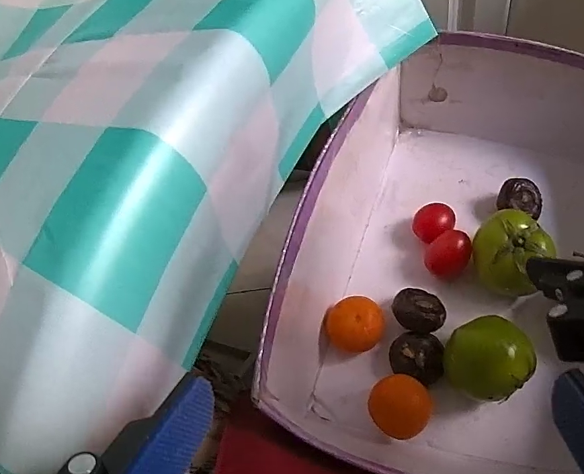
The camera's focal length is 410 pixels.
**What is the distance between the camera and point 519,242? Reply in plain English.**
The z-distance from the camera to point 519,242 is 25.0 centimeters.

**What is the depth value of point 553,317? Reply in plain English.**
Point 553,317 is at a depth of 11.5 centimeters.

**Locate the teal-and-white checked tablecloth and estimate the distance from the camera (cm).**
50,121, 14.1 centimeters

